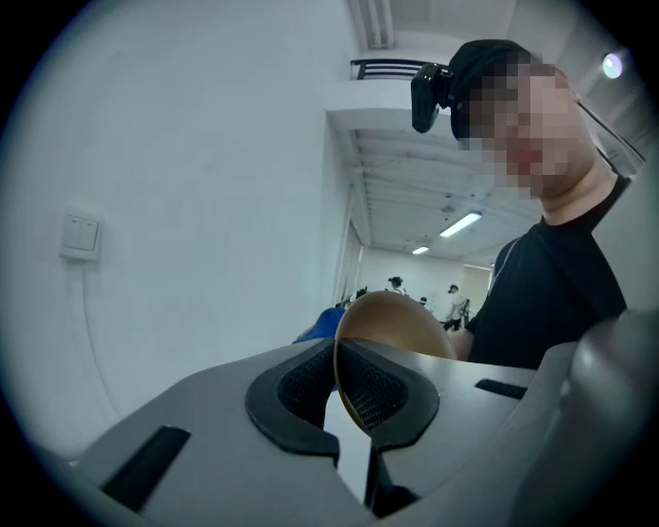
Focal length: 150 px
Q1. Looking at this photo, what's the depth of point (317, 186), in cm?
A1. 103.9 centimeters

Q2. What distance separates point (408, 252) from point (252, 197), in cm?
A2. 467.0 centimeters

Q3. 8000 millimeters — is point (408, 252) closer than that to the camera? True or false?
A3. True

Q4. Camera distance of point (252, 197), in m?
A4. 0.529 meters

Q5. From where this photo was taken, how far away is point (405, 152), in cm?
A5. 139.4 centimeters

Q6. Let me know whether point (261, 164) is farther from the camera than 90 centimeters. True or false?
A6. False

